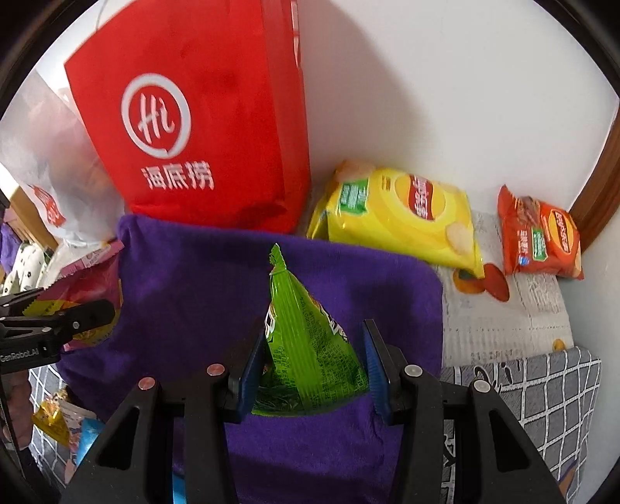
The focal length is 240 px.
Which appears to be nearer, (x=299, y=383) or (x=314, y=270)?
(x=299, y=383)

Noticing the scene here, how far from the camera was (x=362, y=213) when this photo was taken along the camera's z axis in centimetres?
21.4

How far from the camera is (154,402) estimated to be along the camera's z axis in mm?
53

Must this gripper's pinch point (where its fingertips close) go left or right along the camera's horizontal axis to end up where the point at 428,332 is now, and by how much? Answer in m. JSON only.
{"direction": "right", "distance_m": 0.084}

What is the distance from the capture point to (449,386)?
68 millimetres

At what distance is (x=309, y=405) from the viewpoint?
92 millimetres

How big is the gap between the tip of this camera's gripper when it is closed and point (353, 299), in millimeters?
74

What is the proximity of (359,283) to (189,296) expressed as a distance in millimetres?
157

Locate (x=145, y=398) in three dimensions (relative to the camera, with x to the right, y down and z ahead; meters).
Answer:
(-0.054, 0.043, 0.053)

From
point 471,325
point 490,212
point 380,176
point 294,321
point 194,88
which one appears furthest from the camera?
point 490,212

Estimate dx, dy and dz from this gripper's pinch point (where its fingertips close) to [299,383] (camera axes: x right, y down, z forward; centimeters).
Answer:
(-0.7, 1.2, -4.2)

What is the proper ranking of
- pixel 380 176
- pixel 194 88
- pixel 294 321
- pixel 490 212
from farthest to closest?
pixel 490 212
pixel 380 176
pixel 194 88
pixel 294 321

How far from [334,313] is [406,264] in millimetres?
73

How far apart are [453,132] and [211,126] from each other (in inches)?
9.83

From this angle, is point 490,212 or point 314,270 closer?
point 314,270

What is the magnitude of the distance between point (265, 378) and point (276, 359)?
15mm

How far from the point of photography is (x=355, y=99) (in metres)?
0.206

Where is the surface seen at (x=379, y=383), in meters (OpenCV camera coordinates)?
(0.023, 0.043, 0.076)

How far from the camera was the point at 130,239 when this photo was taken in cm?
22.2

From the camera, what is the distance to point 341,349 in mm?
98

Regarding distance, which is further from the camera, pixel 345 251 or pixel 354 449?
pixel 345 251

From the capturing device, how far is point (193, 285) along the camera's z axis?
0.693ft

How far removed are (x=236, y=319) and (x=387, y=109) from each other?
0.844 feet

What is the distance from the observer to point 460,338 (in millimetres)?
178

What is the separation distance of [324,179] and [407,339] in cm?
21.6

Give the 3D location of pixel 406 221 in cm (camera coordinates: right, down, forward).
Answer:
(8.7, -4.0, 21.4)

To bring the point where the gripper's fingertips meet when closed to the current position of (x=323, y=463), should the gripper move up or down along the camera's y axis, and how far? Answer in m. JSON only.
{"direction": "down", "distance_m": 0.102}
